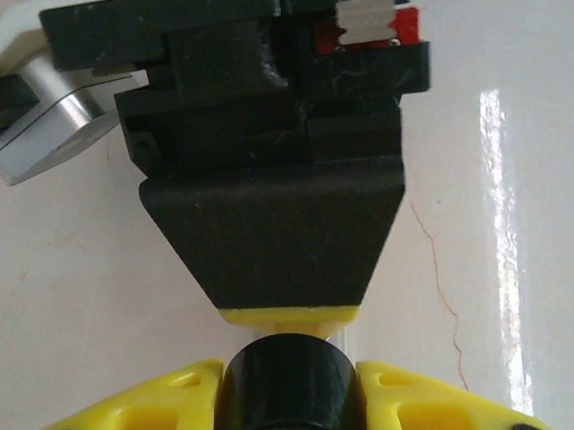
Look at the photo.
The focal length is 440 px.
Prompt: Find the distance between the surface at (282, 155) and the camera. A rough figure will do.
Response: Looking through the camera, the surface at (282, 155) is about 0.09 m away.

Prompt: Find the real distance, not the image one, between the surface at (135, 194) and the surface at (282, 155). A rough figure will do.
Response: As the crow flies, the surface at (135, 194) to the surface at (282, 155) is 0.12 m.

Prompt: Is the surface at (13, 31) further back in the scene than the surface at (10, 170)?
Response: No

